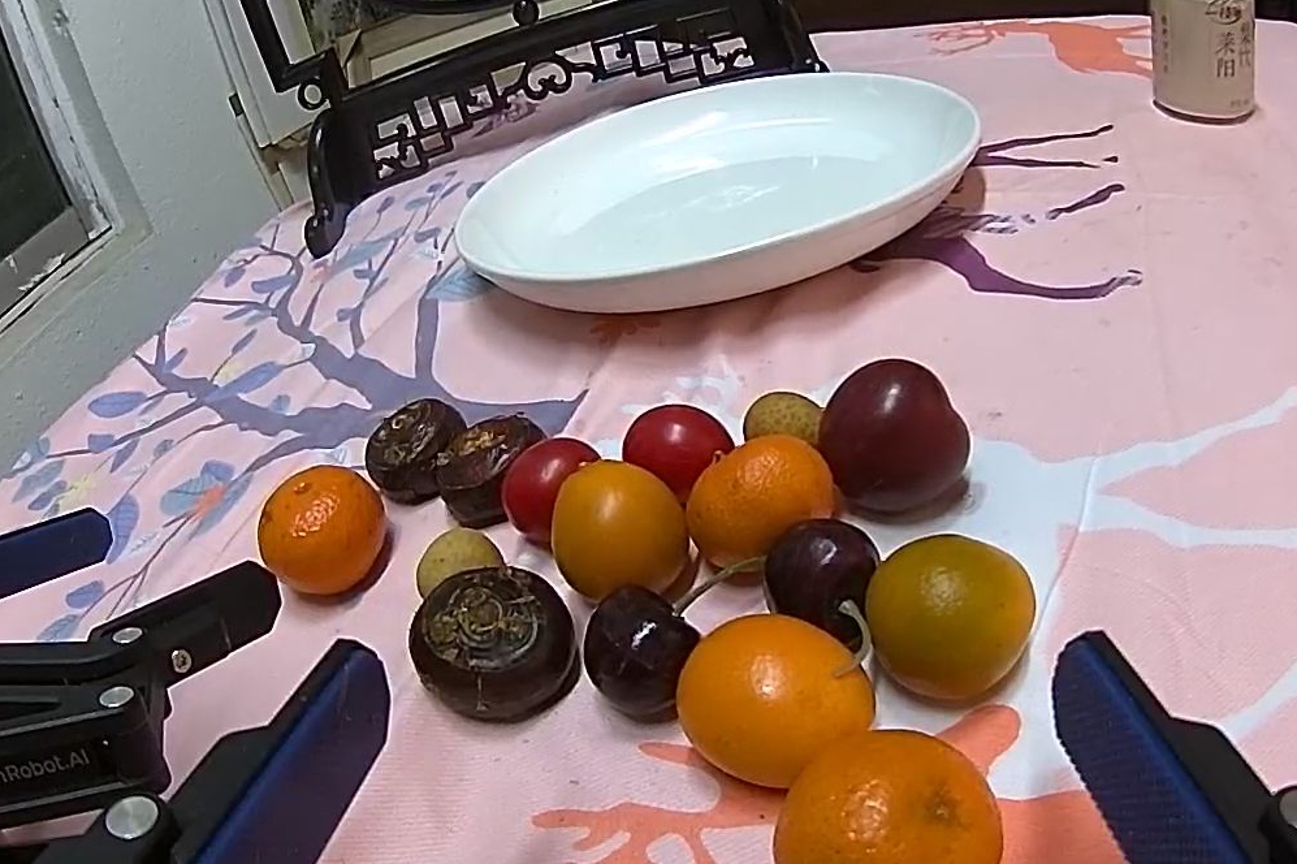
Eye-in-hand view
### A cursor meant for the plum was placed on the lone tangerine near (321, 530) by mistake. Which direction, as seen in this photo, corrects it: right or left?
Right.

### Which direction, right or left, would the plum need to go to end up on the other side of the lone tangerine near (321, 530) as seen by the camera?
Left.

